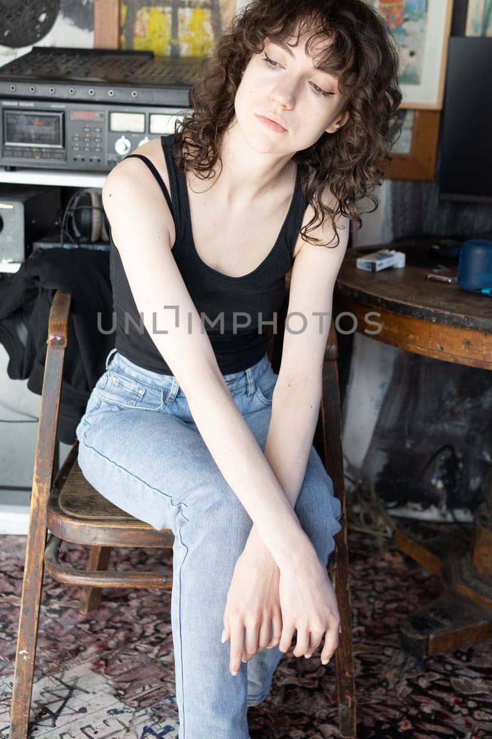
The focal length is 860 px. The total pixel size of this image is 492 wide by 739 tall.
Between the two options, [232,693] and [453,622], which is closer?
[232,693]

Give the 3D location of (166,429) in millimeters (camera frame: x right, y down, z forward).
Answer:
(-130, 98, 1409)

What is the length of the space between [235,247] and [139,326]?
22 centimetres

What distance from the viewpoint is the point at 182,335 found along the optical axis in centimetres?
132

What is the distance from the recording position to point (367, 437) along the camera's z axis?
2569mm

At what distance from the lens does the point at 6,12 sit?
2.28m

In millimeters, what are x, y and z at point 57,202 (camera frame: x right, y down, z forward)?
(-510, -453, 2295)

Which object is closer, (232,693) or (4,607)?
(232,693)

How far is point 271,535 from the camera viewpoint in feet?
4.13

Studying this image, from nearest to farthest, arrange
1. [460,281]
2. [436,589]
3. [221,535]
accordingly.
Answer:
[221,535] < [460,281] < [436,589]

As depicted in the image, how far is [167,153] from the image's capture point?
147 centimetres

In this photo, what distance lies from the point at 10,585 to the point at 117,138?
109 centimetres

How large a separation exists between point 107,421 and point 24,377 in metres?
0.56

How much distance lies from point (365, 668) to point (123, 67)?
1509mm

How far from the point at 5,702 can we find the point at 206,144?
1.12 meters

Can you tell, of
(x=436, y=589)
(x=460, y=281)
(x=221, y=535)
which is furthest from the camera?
(x=436, y=589)

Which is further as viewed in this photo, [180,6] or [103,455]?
[180,6]

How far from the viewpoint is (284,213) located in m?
1.53

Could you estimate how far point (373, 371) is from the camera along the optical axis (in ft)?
8.28

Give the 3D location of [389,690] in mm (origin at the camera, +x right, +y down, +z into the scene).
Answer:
(297, 661, 1817)

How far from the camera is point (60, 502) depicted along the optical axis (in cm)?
148

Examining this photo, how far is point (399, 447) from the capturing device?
2.57 m

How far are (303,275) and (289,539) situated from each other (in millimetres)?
484
